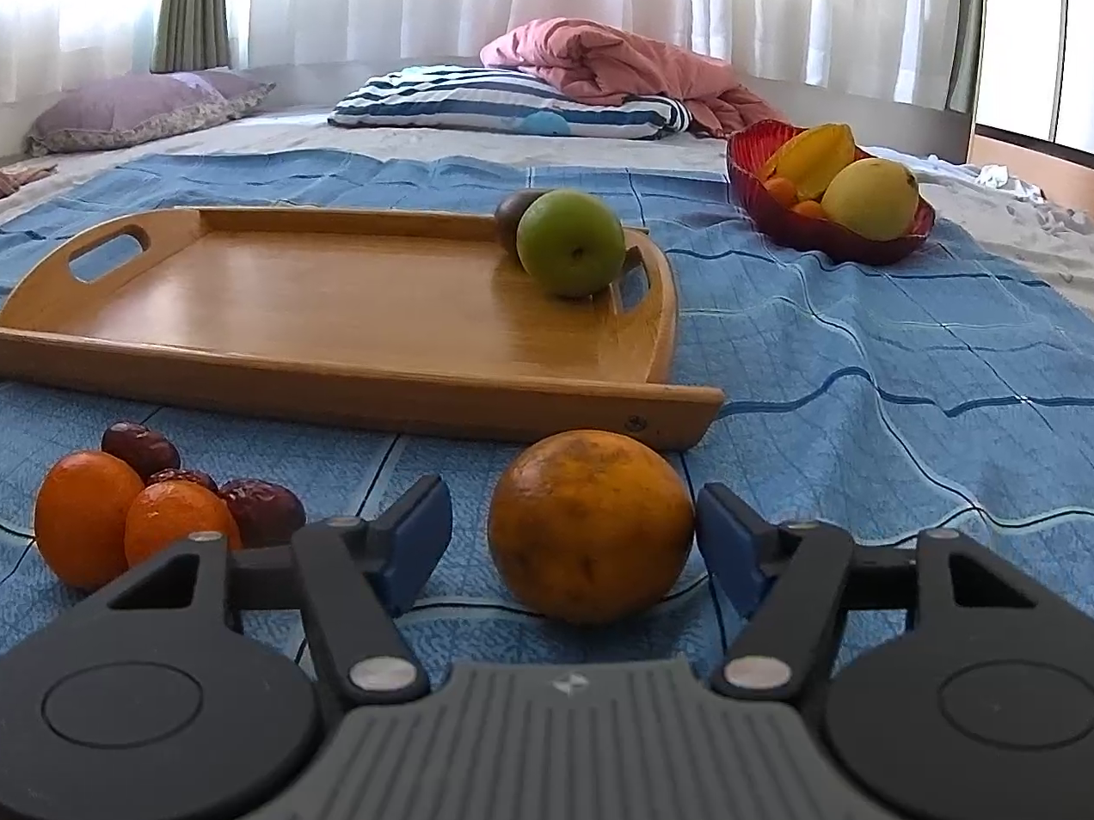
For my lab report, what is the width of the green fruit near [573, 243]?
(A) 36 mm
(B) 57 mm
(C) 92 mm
B
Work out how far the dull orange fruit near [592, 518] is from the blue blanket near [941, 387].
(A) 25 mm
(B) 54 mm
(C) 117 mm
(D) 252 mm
D
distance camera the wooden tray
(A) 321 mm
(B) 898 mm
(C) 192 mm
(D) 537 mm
A
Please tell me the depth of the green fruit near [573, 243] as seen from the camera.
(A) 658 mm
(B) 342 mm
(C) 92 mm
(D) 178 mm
B
